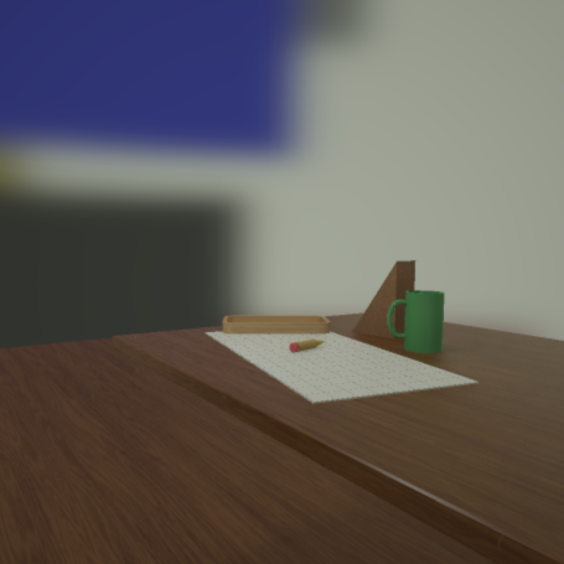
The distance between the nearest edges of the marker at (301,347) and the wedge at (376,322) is 18.5cm.
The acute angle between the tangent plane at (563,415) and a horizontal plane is 0°.
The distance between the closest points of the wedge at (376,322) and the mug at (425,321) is 8.1cm.
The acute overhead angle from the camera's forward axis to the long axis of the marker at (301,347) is 45°.
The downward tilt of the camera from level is 4°.
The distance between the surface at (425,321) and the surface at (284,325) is 32.5cm.
